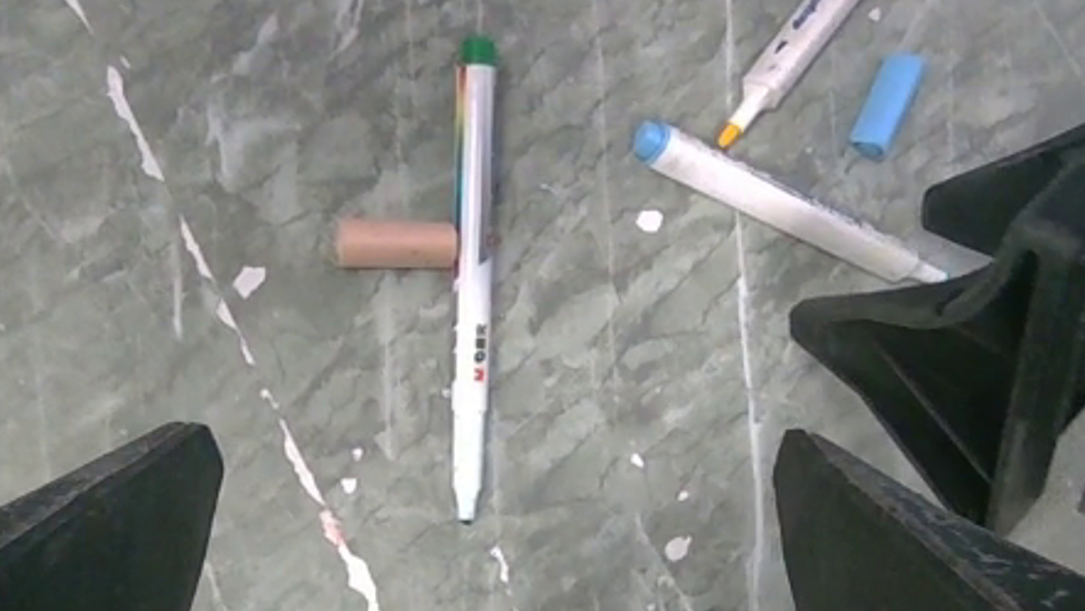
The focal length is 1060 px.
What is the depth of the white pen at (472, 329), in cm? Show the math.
Physical span ≈ 12.9 cm
Endpoints: (469, 521), (477, 38)
Span in the image = √((477 − 469)² + (521 − 38)²) = 483 px
Depth = focal length × physical span / span in the image = 1060 × 12.9 / 483 = 28.3 cm
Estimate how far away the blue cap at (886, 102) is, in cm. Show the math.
Physical span ≈ 3.3 cm
Endpoints: (862, 155), (909, 55)
Span in the image = √((909 − 862)² + (155 − 55)²) = 110 px
Depth = focal length × physical span / span in the image = 1060 × 3.3 / 110 = 31.8 cm
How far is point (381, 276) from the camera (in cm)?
28.6
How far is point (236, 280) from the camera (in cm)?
27.6
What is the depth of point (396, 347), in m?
0.287
